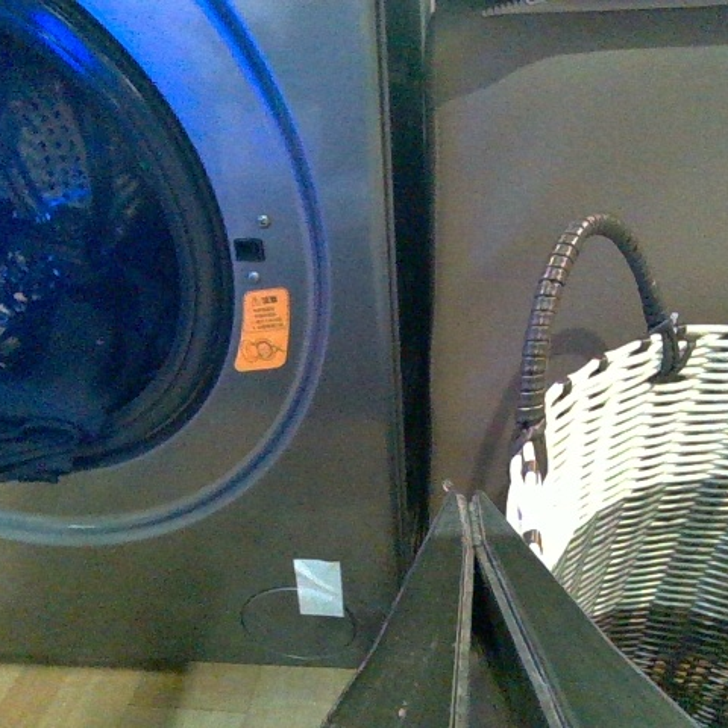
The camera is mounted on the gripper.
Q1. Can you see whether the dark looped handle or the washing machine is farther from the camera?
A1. washing machine

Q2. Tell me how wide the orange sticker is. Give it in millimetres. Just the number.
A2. 32

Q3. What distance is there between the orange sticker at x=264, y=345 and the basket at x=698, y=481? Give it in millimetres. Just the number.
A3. 327

